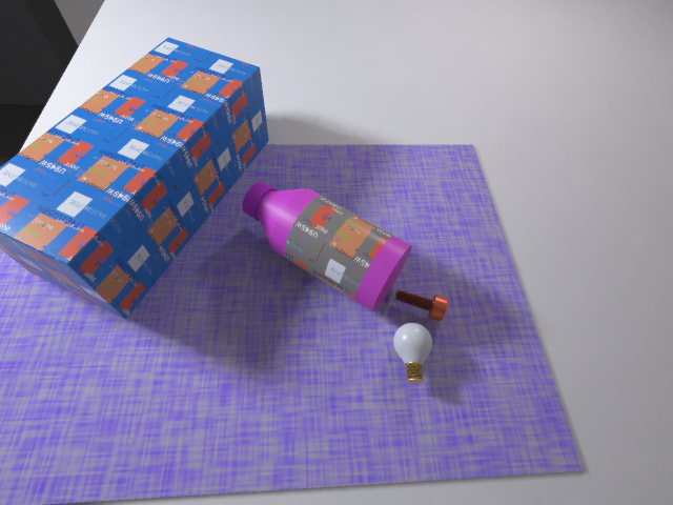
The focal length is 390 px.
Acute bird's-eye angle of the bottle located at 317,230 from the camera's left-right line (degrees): 34
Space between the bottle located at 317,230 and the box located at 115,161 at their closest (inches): 1.5
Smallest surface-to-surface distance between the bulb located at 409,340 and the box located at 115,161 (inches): 7.4
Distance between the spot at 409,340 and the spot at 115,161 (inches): 9.3
